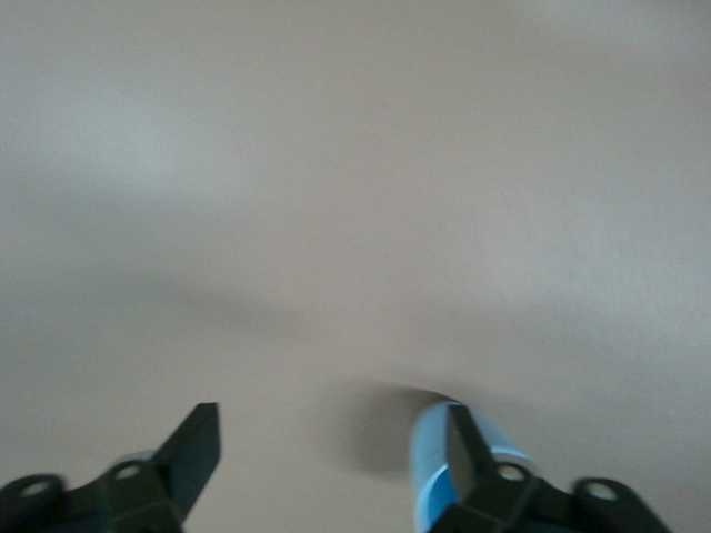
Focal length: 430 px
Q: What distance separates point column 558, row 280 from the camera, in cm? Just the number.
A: 33.1
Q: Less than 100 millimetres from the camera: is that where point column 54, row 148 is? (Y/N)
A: N
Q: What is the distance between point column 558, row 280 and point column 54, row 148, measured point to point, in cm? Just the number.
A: 40.2
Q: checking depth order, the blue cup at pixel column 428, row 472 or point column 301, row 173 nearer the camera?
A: blue cup at pixel column 428, row 472
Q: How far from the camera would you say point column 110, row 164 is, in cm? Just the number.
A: 33.0
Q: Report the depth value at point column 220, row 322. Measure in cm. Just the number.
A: 33.9
